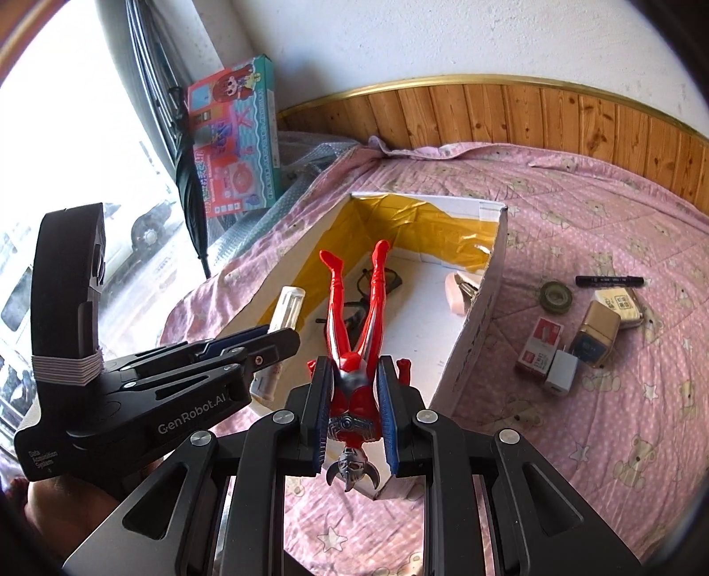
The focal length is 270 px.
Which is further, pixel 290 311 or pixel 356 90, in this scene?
pixel 356 90

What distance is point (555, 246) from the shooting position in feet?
1.10

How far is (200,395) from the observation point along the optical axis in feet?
0.28

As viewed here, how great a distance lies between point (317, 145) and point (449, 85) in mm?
380

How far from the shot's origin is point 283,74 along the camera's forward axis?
670 millimetres

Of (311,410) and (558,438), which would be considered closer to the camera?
(311,410)

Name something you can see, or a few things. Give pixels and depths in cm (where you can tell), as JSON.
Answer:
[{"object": "tape roll", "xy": [555, 292], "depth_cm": 28.5}, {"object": "white charger", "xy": [560, 370], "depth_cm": 21.4}, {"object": "toy carton", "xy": [239, 137], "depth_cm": 64.4}, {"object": "black marker", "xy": [609, 280]}, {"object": "gold box", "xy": [595, 334]}, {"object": "beige packet", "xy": [621, 305]}]

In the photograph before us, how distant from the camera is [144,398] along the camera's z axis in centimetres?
7.6

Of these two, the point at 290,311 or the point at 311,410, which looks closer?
the point at 311,410

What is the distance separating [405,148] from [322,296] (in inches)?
21.64

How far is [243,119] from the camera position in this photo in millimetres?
620

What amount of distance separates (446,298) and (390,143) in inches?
22.28

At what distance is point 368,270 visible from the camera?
0.41m

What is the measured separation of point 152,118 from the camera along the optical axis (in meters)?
0.65

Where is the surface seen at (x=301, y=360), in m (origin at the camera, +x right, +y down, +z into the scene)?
(-0.066, 0.090, 0.355)

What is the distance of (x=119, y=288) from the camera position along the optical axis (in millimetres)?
3114

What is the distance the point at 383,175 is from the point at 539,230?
0.39 m

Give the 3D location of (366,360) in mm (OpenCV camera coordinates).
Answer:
(7, 29, 117)
